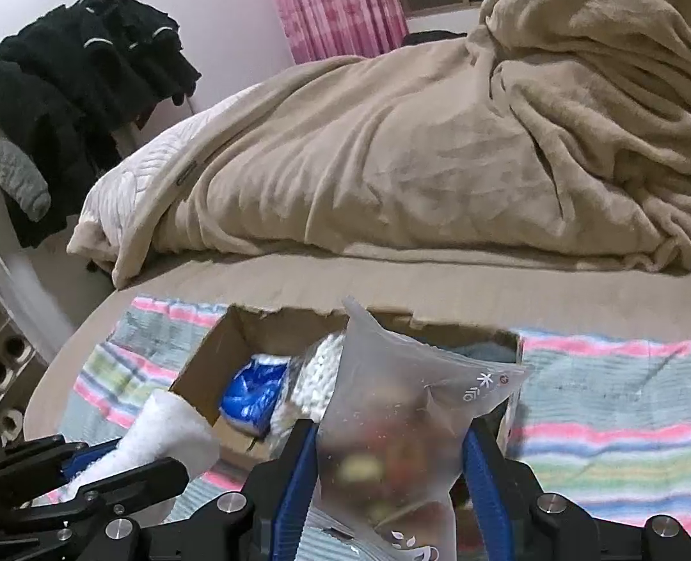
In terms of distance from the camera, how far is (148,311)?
0.468m

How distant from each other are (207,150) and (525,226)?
0.517 metres

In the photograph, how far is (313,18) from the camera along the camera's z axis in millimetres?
2425

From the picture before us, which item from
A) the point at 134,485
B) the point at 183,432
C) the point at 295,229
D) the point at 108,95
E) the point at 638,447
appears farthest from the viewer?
the point at 108,95

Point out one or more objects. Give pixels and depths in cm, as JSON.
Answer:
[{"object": "heaped tan blanket", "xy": [492, 142], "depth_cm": 39.3}, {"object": "box", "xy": [198, 372], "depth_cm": 31.7}, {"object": "striped cloth", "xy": [683, 443], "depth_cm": 17.2}]

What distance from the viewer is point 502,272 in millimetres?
419

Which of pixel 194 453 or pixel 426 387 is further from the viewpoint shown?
pixel 194 453

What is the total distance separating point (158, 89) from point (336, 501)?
187.6cm

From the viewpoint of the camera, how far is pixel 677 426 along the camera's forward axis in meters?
0.190

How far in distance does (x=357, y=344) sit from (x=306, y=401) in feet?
0.448

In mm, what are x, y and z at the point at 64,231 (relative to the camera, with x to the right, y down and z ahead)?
(-1300, -261, 1471)

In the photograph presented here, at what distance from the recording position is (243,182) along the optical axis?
55.9 centimetres

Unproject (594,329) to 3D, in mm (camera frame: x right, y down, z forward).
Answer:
(235, 41, 317)

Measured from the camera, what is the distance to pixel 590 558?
4.8cm

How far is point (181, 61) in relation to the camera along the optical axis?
1536mm

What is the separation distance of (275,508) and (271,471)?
0.052 feet

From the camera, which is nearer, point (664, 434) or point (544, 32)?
point (664, 434)

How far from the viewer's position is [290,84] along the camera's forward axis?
0.667 metres
